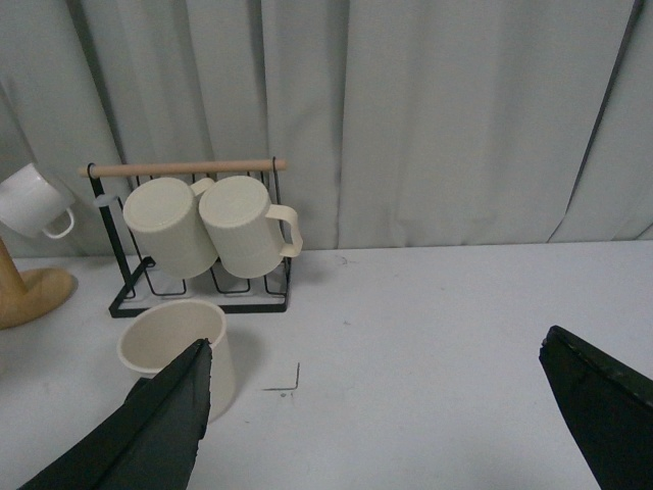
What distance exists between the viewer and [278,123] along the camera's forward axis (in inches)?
19.45

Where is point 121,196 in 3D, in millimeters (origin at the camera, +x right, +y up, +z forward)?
(-267, 70, 527)

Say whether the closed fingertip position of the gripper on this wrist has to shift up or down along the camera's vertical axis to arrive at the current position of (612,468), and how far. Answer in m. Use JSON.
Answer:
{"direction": "down", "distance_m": 0.019}

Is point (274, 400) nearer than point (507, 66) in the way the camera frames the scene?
Yes

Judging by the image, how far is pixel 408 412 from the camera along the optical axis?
15.17 inches

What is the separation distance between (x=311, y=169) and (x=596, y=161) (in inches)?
15.30

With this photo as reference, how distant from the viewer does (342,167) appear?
21.49 inches

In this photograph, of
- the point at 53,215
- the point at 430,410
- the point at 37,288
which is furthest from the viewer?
the point at 37,288

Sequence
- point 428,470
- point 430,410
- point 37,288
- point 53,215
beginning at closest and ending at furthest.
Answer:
1. point 428,470
2. point 430,410
3. point 53,215
4. point 37,288

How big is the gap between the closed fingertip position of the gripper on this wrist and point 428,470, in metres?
0.296

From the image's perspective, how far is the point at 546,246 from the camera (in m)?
0.650

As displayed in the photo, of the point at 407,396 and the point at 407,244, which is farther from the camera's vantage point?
the point at 407,244

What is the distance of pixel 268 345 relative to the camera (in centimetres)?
46.7

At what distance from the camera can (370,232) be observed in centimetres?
63.2

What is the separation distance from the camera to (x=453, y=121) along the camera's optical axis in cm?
51.5

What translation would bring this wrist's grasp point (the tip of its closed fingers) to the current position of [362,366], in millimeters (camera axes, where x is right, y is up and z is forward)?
(31, -103, 336)

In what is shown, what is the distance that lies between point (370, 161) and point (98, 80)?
34.8 cm

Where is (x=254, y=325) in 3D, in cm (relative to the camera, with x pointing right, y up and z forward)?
(-8.9, -9.2, 50.0)

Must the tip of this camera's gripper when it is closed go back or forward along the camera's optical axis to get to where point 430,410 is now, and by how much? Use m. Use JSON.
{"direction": "forward", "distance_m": 0.286}

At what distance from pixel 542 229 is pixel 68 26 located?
0.680 m

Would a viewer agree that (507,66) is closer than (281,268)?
Yes

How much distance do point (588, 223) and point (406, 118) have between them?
350mm

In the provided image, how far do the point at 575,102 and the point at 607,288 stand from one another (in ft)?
0.834

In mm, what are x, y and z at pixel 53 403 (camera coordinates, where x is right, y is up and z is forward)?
(-274, -154, 403)

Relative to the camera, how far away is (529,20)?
452 millimetres

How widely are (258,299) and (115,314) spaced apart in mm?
181

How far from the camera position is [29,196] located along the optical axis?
48.3 centimetres
